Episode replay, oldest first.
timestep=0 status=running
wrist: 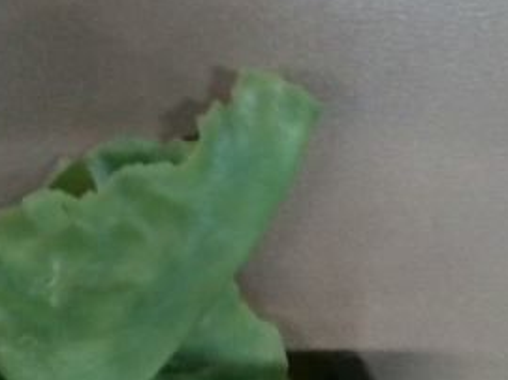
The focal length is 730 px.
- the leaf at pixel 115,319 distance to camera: 13.4cm
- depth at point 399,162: 14.6cm
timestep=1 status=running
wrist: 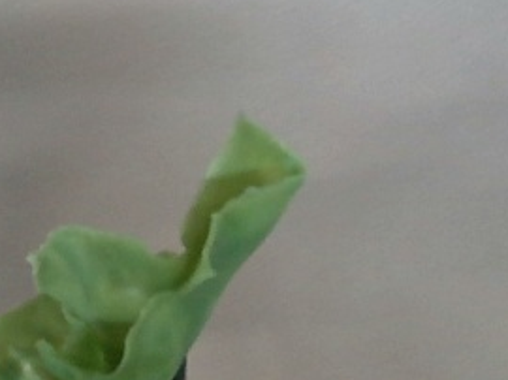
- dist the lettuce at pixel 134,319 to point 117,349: 0.7cm
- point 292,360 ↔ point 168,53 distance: 11.5cm
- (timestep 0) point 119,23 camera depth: 13.3cm
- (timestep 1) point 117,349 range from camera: 14.3cm
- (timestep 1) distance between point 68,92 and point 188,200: 5.3cm
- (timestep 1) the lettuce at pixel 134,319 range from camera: 14.2cm
